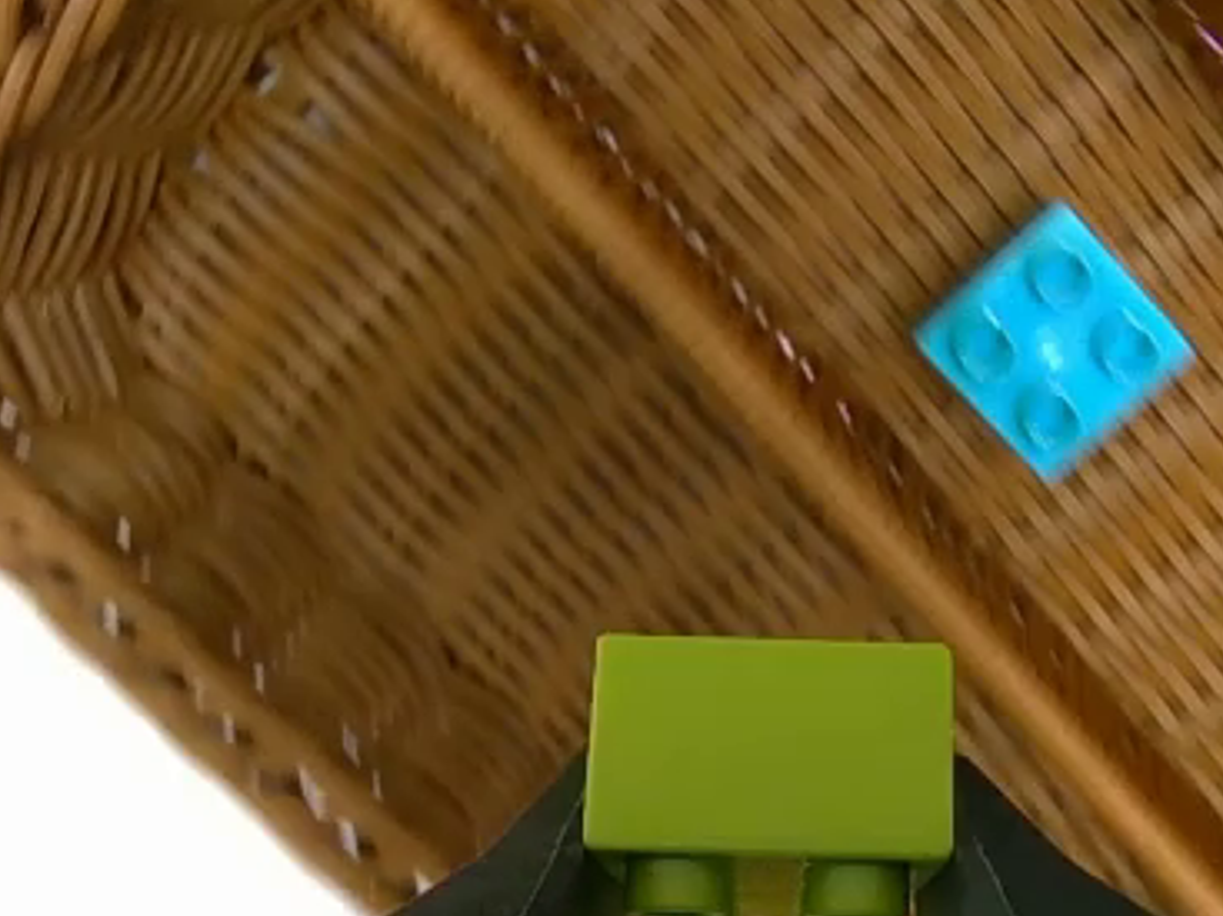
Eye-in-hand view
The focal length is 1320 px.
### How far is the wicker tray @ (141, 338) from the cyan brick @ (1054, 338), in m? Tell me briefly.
Around 0.160 meters.

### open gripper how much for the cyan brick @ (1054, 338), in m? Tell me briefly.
About 0.031 meters.

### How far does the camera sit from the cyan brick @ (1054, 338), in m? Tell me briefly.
Close to 0.207 meters.

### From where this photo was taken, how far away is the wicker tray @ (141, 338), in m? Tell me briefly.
About 0.232 meters from the camera.

